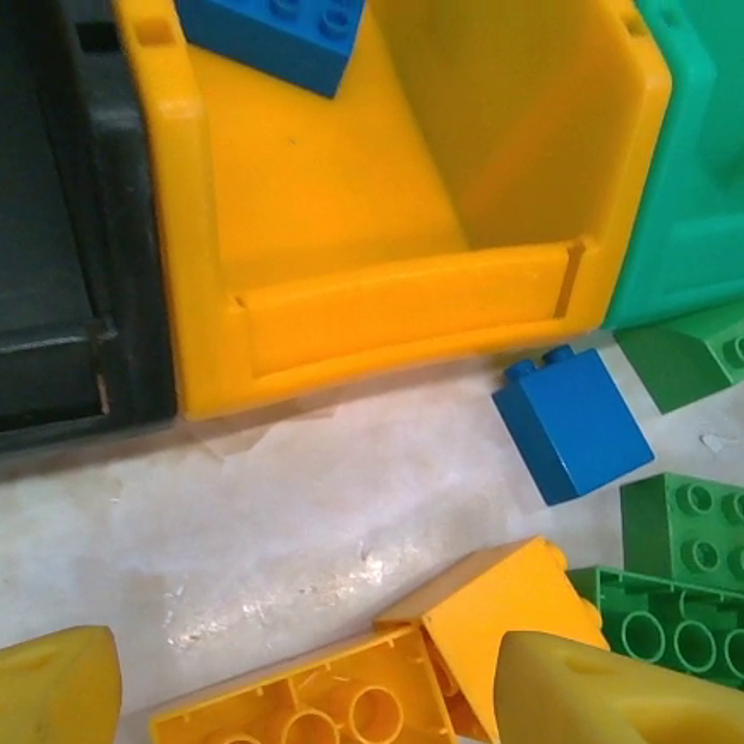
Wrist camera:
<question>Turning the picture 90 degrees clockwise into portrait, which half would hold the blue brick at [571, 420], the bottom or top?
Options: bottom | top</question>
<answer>bottom</answer>
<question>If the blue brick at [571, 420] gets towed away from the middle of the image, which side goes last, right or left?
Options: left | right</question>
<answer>left</answer>
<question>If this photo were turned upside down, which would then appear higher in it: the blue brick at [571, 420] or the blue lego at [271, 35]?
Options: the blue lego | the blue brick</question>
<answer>the blue brick</answer>
